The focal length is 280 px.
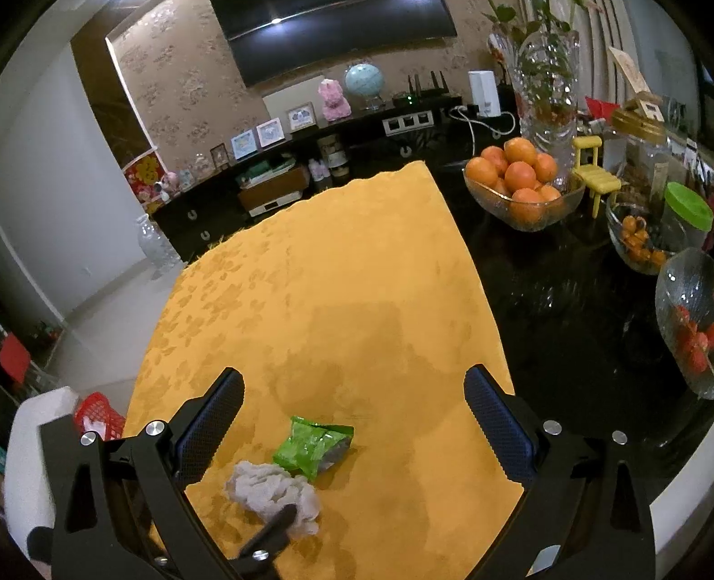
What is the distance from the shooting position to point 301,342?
0.301m

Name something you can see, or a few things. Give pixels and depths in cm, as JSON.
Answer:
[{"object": "wrapper", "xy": [311, 444], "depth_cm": 19.3}, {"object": "black glossy counter", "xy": [559, 313], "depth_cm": 23.6}]

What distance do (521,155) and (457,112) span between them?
105.2 centimetres

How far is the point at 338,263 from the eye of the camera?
15.13 inches

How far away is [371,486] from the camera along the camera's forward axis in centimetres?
17.4

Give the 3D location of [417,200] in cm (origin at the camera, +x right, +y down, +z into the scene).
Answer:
(10.2, -15.0, 44.5)

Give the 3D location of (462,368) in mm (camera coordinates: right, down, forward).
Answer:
(90, 67, 220)

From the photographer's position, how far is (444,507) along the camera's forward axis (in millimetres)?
145

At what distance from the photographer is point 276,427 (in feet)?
0.762

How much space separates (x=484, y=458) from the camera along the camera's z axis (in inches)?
6.36

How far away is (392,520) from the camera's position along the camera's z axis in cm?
14.9

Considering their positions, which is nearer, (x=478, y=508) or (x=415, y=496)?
(x=478, y=508)

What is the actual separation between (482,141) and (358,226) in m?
1.070

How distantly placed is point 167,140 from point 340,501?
1.978 m

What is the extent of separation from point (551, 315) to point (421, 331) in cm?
14.3

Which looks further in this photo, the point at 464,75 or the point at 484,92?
the point at 464,75

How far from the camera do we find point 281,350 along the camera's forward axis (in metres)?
0.300

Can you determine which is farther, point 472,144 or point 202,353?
point 472,144
